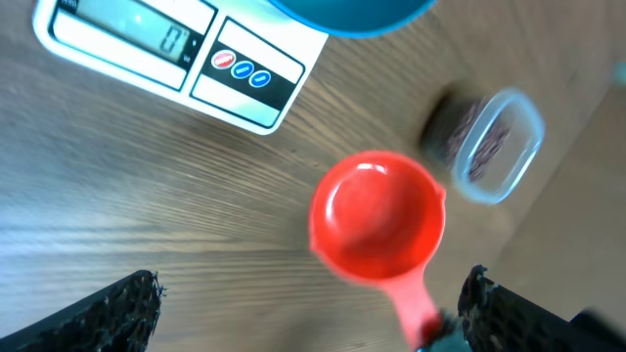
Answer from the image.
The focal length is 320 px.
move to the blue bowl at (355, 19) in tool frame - right: 0.022 m / up: 0.073 m / forward: 0.113 m
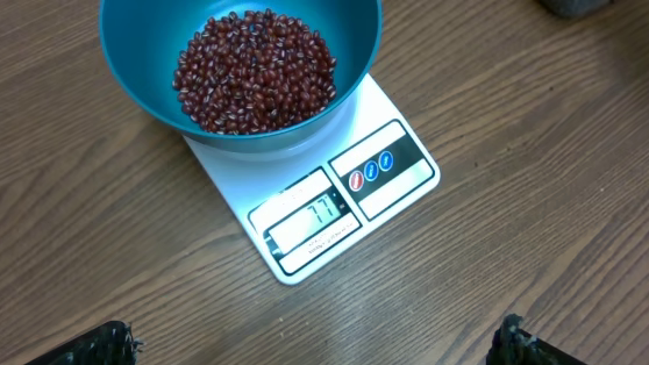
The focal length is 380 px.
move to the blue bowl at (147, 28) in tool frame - left: 0.115 m / up: 0.071 m / forward: 0.209 m
